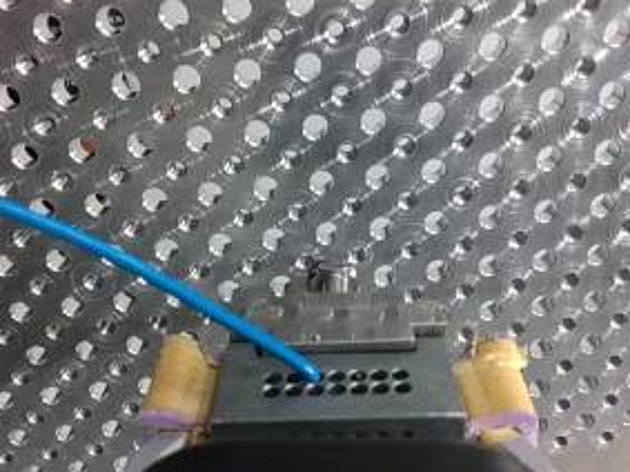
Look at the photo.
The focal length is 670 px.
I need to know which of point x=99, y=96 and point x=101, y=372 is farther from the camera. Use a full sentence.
Of point x=99, y=96 and point x=101, y=372, the one with the larger depth is point x=101, y=372.
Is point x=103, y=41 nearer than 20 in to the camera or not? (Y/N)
Y
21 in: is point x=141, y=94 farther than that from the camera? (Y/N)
N
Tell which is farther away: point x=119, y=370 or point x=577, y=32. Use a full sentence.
Looking at point x=119, y=370 and point x=577, y=32, the one further back is point x=119, y=370.
